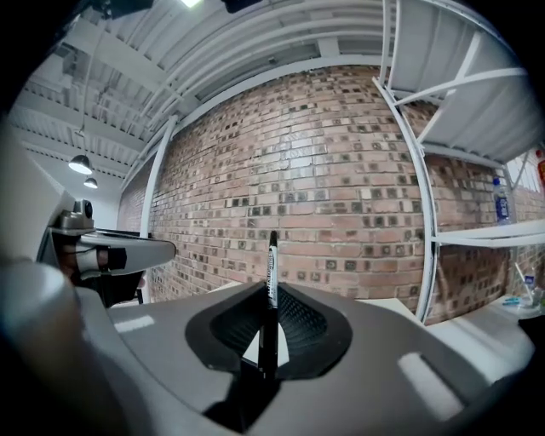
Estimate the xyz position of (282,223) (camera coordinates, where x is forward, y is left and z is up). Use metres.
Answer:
(0.609, -0.038, -0.030)

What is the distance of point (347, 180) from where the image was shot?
527mm

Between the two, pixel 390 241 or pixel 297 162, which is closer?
pixel 390 241

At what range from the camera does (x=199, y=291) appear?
75.8 cm

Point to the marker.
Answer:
(271, 272)

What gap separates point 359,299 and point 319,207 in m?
0.436

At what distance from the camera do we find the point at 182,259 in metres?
0.869

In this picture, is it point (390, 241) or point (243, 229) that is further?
point (243, 229)

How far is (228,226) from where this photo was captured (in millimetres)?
728

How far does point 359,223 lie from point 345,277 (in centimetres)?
23.3

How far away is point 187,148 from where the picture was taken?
1.107 meters

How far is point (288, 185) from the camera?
62.8cm

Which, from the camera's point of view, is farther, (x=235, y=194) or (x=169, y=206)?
(x=169, y=206)

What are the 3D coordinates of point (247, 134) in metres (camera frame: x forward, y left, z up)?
(0.798, 0.188, 0.573)

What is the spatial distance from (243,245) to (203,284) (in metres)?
0.440

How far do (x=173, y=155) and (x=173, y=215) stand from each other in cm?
82.3

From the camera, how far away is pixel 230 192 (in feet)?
2.501

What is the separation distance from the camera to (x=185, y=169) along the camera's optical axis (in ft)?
3.412
